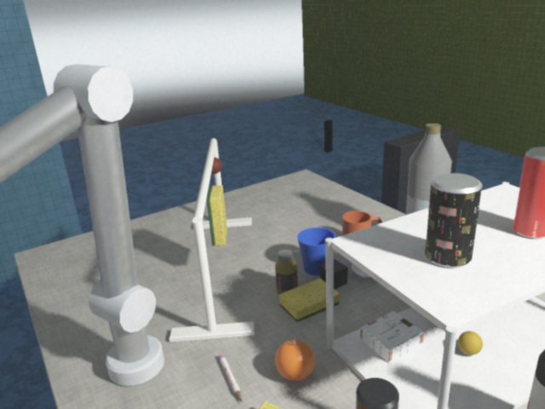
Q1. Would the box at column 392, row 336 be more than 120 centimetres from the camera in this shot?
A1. no

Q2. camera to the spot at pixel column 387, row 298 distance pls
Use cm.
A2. roughly 98.6 centimetres

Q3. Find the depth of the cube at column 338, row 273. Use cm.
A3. roughly 101.6 centimetres

